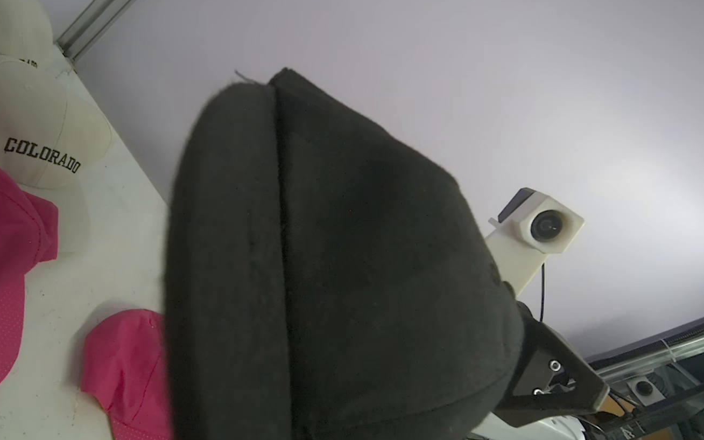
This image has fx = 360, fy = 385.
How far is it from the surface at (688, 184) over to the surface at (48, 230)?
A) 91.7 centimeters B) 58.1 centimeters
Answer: A
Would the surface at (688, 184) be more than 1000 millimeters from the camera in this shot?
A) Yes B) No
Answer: B
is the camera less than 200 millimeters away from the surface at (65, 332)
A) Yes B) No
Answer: B
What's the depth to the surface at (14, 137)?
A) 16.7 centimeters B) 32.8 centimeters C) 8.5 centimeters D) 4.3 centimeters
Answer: B
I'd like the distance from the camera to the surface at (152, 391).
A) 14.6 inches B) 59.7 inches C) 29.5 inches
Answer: A
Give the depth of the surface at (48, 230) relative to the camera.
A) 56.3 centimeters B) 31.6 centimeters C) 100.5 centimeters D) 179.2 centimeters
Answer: B
